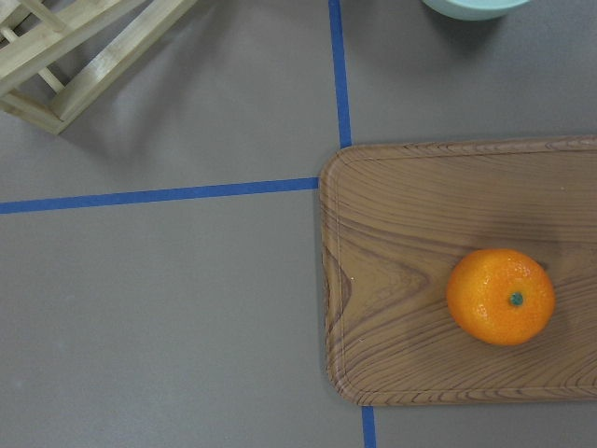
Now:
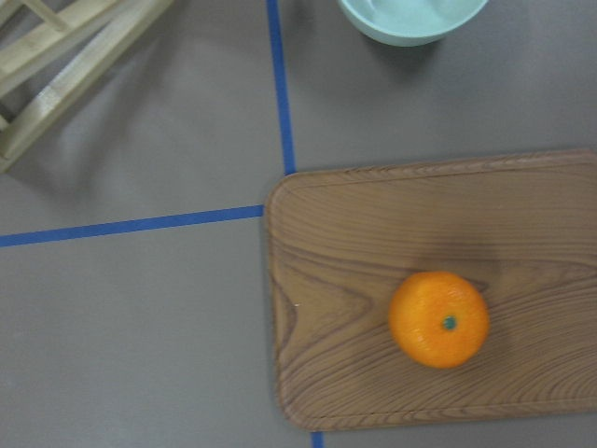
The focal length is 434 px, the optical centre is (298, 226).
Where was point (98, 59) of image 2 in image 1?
[157, 23]
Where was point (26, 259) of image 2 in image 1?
[76, 223]
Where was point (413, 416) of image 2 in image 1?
[467, 396]
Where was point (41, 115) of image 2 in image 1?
[97, 78]
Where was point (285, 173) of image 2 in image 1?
[341, 145]
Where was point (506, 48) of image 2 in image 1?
[570, 26]
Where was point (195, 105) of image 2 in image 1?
[252, 73]
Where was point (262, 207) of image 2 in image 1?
[317, 179]
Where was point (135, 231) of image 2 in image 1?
[188, 200]
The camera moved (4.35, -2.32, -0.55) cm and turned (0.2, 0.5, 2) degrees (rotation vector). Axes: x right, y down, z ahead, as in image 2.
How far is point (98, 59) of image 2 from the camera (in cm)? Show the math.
Match in image 1: (157, 23)
Lens distortion: small
With the camera's turn undone = (157, 23) rotated by (-0.2, -0.5, -2) degrees = (146, 29)
Shift in x = 146 - 98 = 48 px
Pixels from centre = 146 - 298 = -152 px
Depth = (focal length * move right - pixels from centre * move ahead) / shift = (434 * 4.35 - (-152) * (-0.55)) / 48 = (1887.9 - 83.6) / 48 = 1804.3 / 48 = 37.6 cm
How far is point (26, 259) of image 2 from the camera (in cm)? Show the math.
Match in image 1: (76, 223)
Lens distortion: small
With the camera's turn undone = (76, 223) rotated by (-0.2, -0.5, -2) degrees = (71, 232)
Shift in x = 71 - 26 = 45 px
Pixels from centre = 71 - 298 = -227 px
Depth = (focal length * move right - pixels from centre * move ahead) / shift = (434 * 4.35 - (-227) * (-0.55)) / 45 = (1887.9 - 124.85) / 45 = 1763.05 / 45 = 39.2 cm
